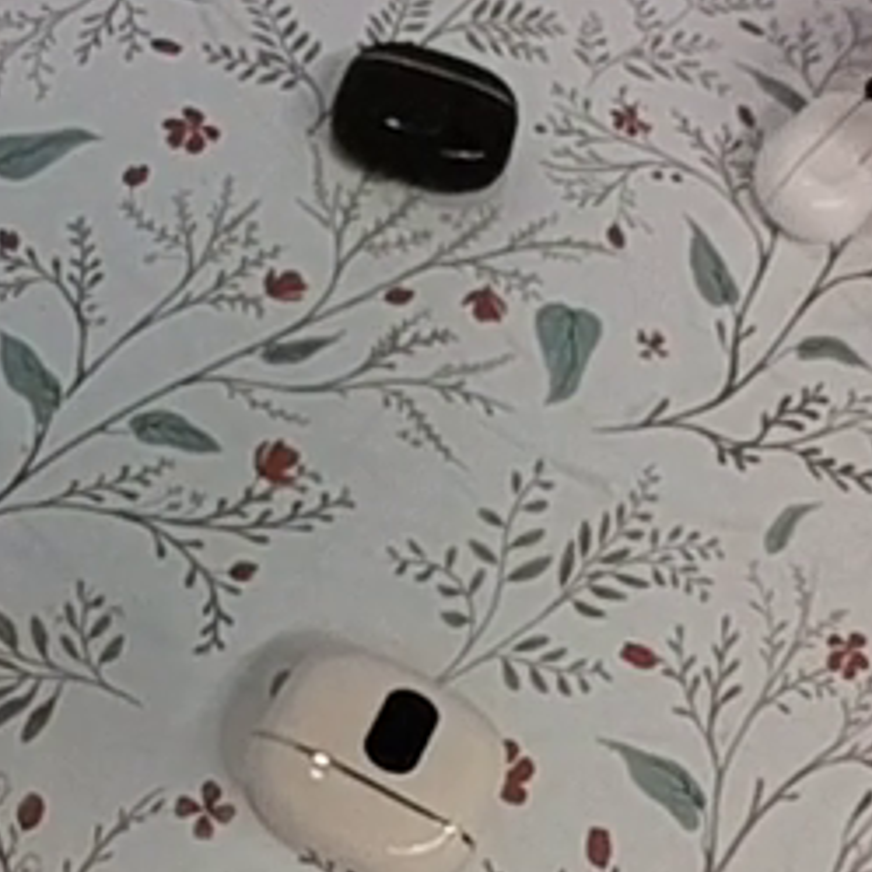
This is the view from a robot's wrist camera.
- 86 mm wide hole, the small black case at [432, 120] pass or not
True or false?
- true
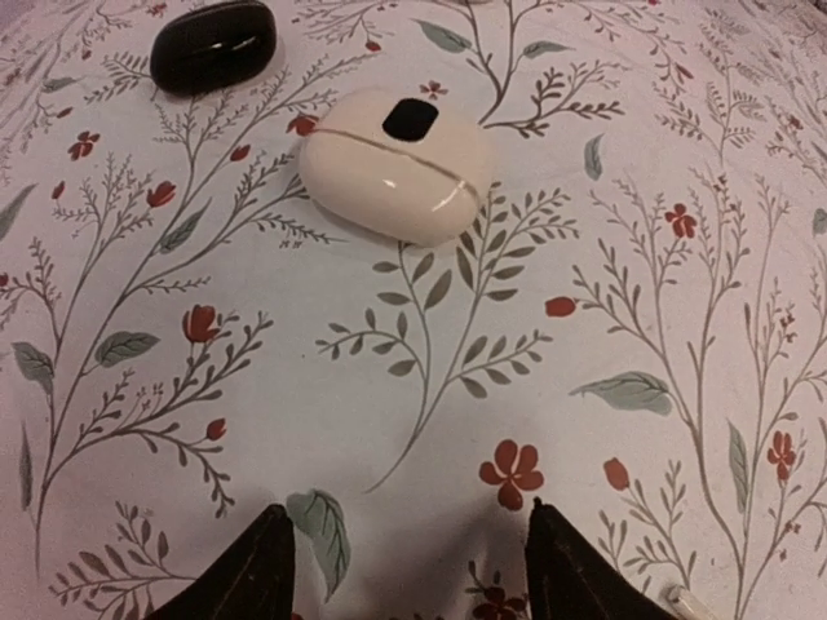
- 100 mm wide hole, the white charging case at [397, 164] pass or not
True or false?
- true
